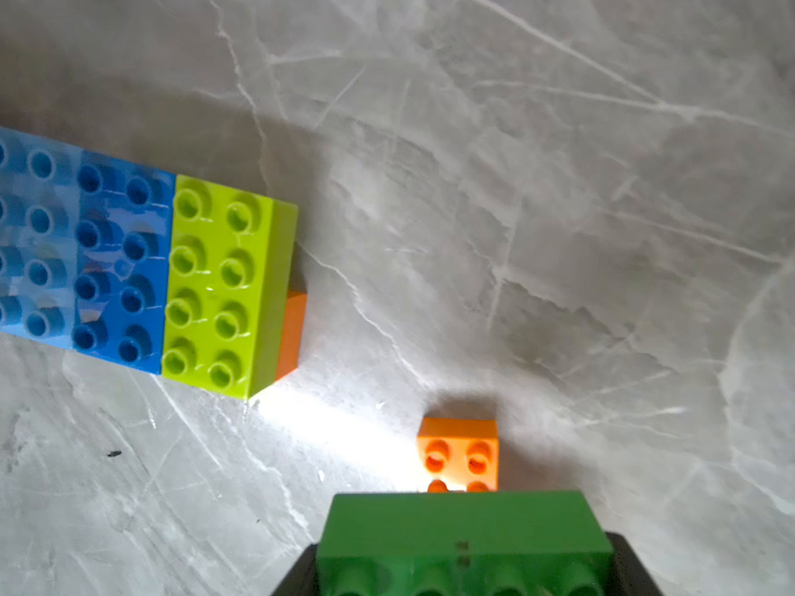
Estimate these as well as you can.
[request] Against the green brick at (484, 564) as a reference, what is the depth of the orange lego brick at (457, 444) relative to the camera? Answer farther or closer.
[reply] farther
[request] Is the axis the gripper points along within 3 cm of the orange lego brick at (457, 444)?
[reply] yes
